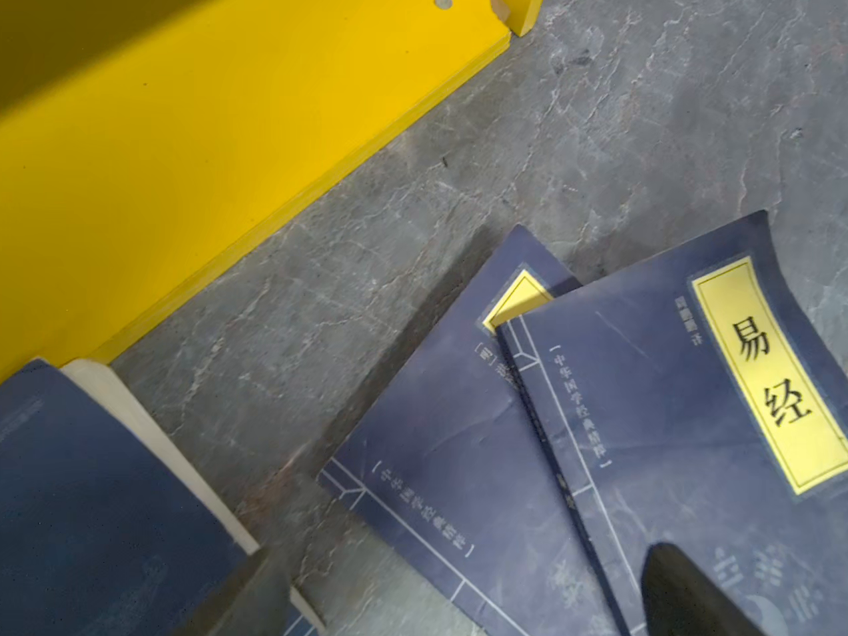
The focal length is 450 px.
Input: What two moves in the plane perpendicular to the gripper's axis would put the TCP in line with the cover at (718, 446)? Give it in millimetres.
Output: 104 to the right, 34 down
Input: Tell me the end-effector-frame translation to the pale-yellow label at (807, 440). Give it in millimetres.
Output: 141 to the right, 34 down, 78 forward
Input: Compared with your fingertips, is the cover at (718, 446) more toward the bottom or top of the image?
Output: top
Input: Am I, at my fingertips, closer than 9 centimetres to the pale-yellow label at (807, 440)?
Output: no
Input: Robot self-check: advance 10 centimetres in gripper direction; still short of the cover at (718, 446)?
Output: no
